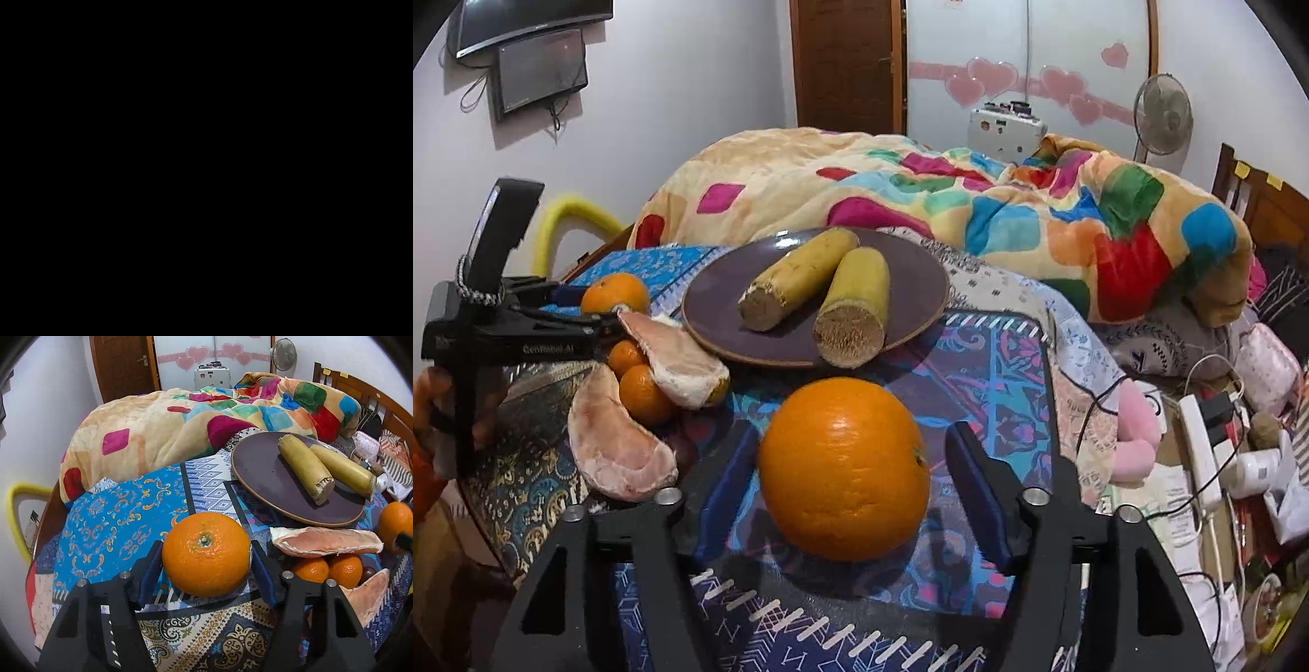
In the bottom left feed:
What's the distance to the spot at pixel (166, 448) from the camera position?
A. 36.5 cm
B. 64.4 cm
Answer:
A.
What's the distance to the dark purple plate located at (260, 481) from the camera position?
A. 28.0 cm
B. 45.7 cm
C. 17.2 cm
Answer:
C.
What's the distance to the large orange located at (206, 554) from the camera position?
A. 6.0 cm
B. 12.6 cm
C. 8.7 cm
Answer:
C.
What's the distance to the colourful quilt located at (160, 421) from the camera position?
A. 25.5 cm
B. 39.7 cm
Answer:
B.
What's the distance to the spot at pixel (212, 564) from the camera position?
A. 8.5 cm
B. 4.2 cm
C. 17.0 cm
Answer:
A.
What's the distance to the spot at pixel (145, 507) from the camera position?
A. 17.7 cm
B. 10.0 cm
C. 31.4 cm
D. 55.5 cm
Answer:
A.
